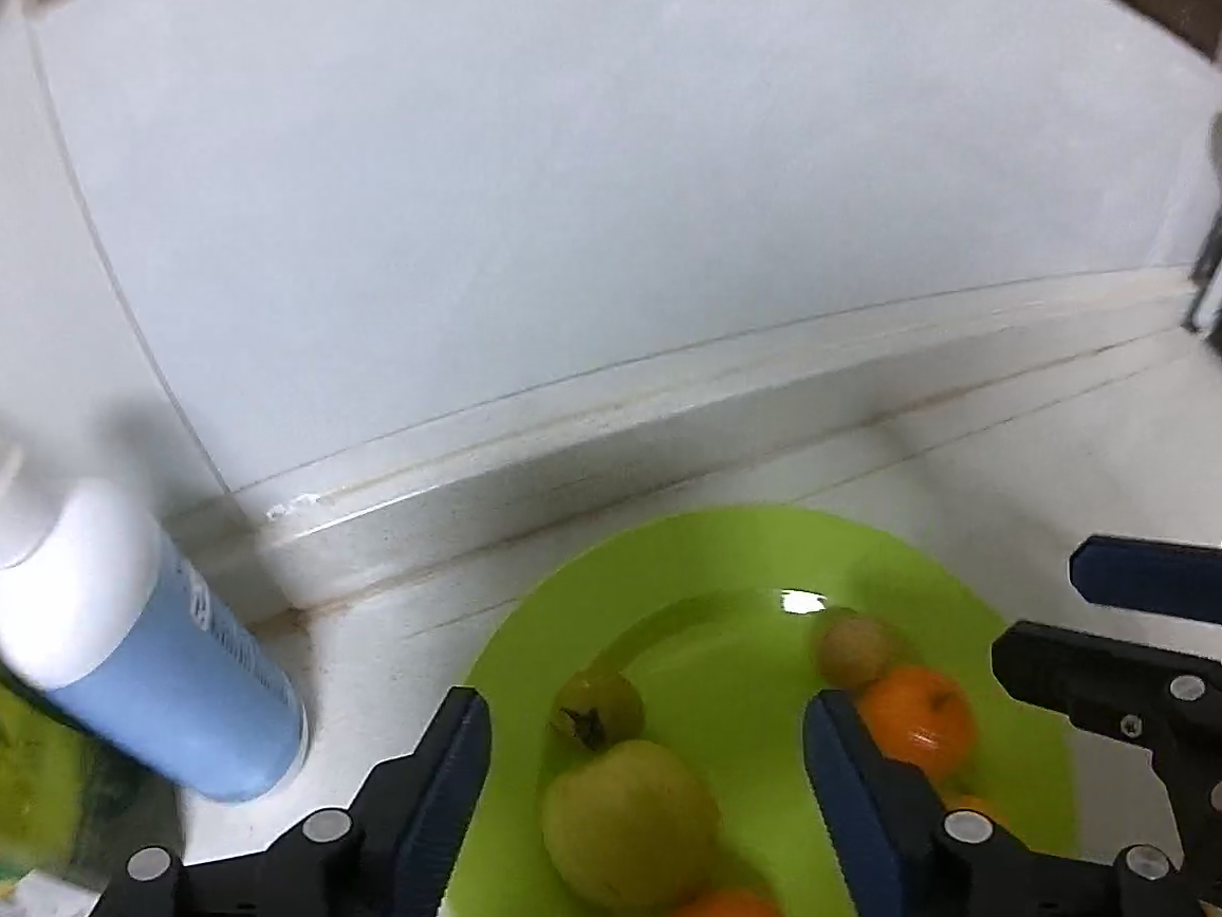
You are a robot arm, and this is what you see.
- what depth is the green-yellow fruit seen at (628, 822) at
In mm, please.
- 157 mm
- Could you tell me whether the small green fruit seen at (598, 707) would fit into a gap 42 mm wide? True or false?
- True
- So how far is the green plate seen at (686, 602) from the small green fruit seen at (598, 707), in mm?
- 61 mm
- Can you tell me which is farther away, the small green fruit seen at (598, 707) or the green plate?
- The green plate
